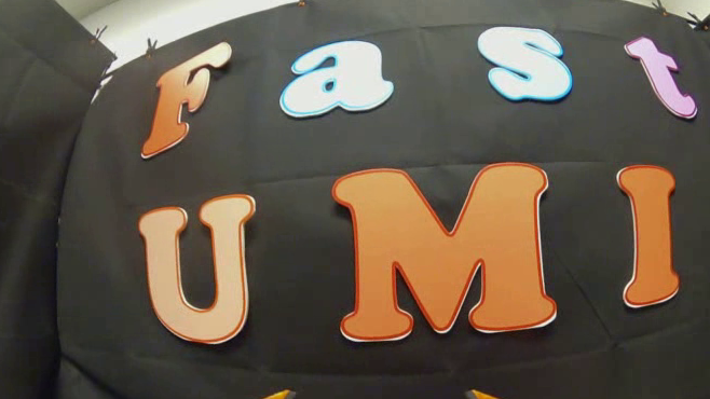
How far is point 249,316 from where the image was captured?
58.8cm

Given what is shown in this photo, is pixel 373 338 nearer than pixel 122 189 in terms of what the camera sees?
Yes

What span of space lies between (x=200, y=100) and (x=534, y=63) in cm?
79.5

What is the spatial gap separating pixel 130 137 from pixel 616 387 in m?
1.381

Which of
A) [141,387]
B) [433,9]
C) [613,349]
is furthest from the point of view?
[433,9]

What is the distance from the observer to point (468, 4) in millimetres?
722

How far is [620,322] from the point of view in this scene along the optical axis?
1.505 feet

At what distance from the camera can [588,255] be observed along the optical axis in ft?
1.639

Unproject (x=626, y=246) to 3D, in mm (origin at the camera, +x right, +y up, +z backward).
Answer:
(504, -79, -494)

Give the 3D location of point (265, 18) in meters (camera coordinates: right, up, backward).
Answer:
(-0.262, 0.599, -0.849)

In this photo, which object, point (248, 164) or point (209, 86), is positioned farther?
point (209, 86)

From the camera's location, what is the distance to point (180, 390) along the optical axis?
0.578m

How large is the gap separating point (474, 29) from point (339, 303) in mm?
741

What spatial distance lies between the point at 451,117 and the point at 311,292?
17.72 inches

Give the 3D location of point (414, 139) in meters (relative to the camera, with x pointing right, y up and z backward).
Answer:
(0.109, 0.128, -0.627)

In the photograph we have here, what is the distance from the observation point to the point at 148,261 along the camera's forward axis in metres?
0.671

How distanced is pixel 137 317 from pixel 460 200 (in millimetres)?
750

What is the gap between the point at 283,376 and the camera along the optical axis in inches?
21.64

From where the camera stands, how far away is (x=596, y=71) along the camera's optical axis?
604 mm

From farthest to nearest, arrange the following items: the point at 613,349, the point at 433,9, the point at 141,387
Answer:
1. the point at 433,9
2. the point at 141,387
3. the point at 613,349

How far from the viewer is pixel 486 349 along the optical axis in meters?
0.509

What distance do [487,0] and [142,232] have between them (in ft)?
3.478

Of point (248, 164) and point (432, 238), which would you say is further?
point (248, 164)
